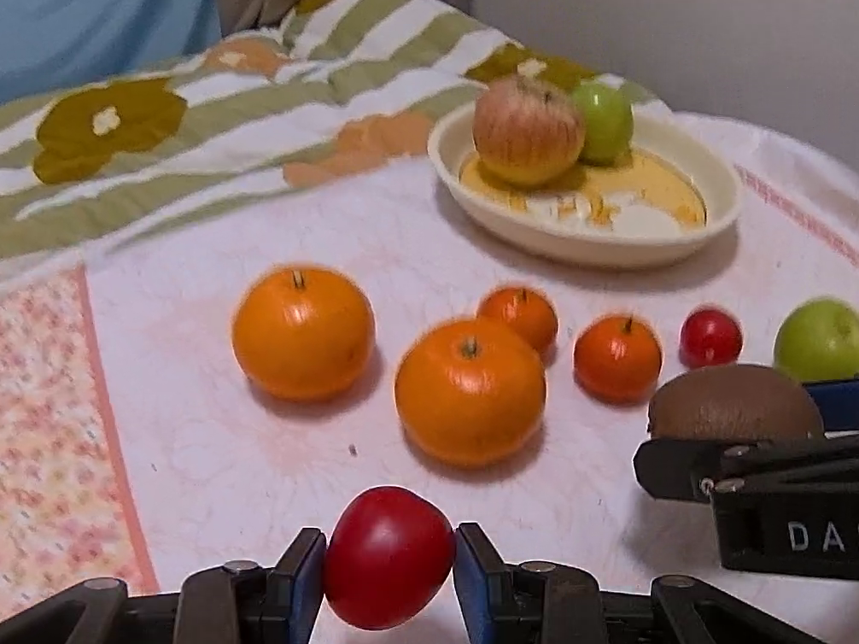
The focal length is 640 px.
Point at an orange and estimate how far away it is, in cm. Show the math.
Position in the image: (306, 324)
Endpoints: (231, 333), (374, 333)
Span in the image = 374 - 231 = 143 px
True span: about 5.9 cm
Distance = focal length * true span / span in the image = 640 * 5.9 / 143 = 26.4 cm
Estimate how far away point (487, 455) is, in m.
0.236
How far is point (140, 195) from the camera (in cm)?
74.5
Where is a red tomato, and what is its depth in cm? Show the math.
Position in the image: (391, 551)
Endpoints: (354, 625), (419, 496)
Span in the image = sqrt((419 - 354)^2 + (625 - 496)^2) = 144 px
True span: about 3.4 cm
Distance = focal length * true span / span in the image = 640 * 3.4 / 144 = 15.1 cm
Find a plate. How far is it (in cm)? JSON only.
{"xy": [657, 207], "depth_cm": 36.8}
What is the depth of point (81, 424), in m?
0.273
